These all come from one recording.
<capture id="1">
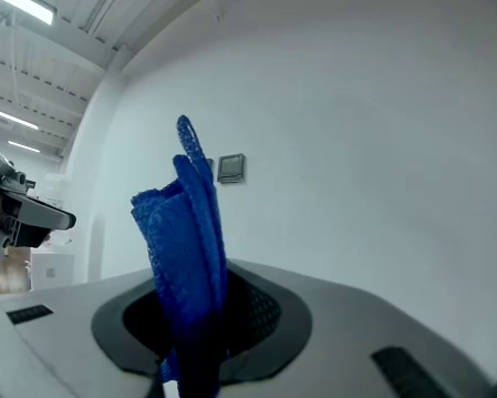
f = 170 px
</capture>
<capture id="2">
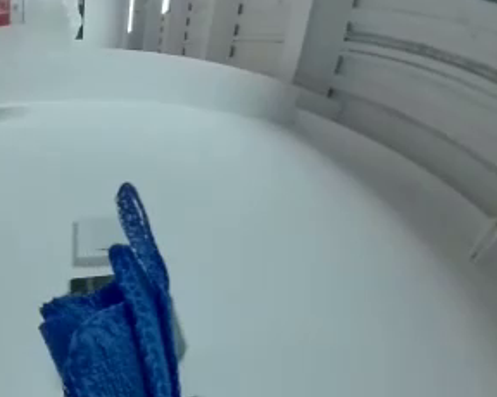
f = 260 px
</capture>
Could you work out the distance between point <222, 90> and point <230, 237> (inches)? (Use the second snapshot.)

55.2

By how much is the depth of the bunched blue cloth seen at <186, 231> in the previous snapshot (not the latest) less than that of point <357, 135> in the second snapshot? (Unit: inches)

56.7

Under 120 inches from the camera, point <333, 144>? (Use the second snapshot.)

Yes

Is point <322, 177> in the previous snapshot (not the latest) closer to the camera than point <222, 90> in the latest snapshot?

Yes

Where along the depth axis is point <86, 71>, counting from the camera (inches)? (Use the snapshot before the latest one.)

55.2

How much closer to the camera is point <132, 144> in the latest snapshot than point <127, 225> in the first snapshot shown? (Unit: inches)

5.0

